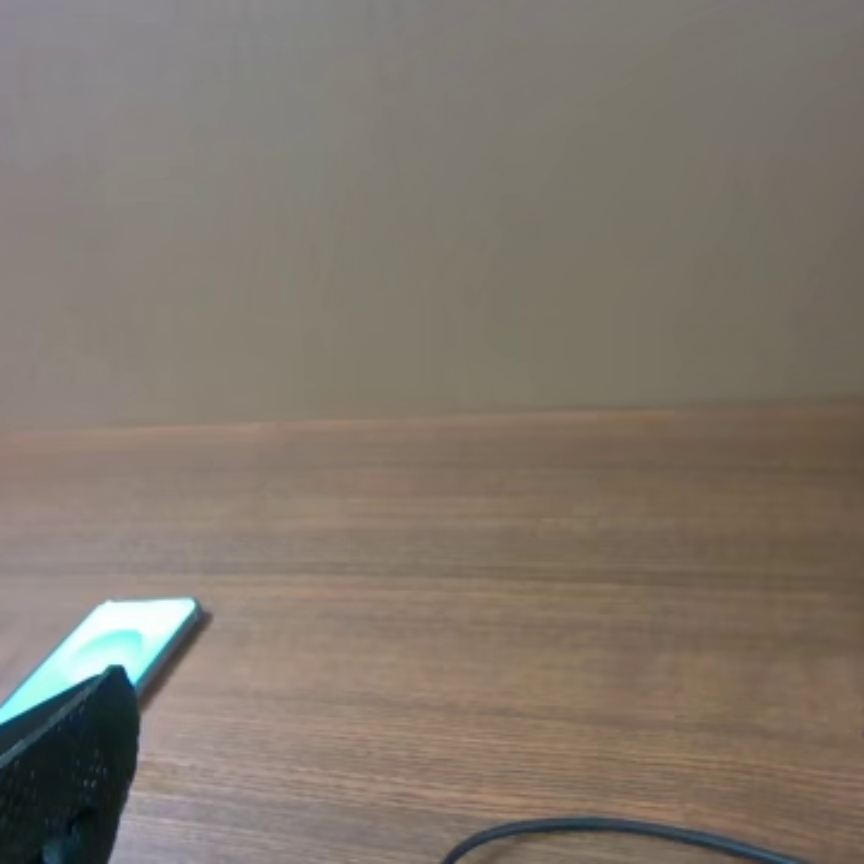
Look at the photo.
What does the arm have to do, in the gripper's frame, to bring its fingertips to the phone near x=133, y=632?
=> Left 0.208 meters, down 0.203 meters, forward 0.263 meters
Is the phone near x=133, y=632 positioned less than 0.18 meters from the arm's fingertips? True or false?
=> False
